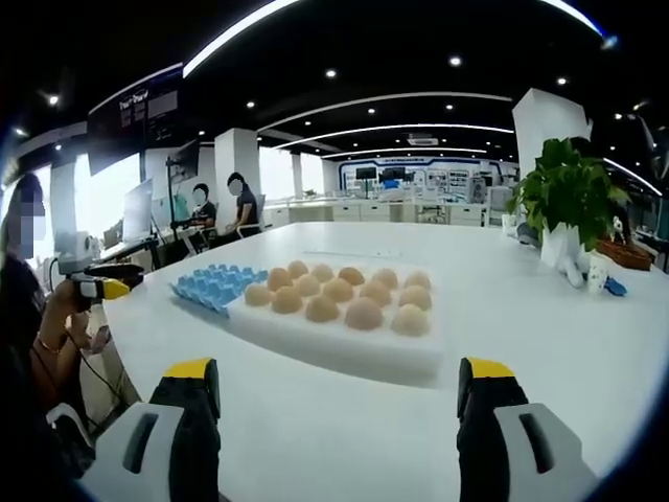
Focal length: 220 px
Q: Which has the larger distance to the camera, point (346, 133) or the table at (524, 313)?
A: point (346, 133)
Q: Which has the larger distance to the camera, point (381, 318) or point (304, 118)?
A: point (304, 118)
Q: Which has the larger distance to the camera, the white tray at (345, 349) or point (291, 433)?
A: the white tray at (345, 349)
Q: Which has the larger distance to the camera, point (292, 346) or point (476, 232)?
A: point (476, 232)
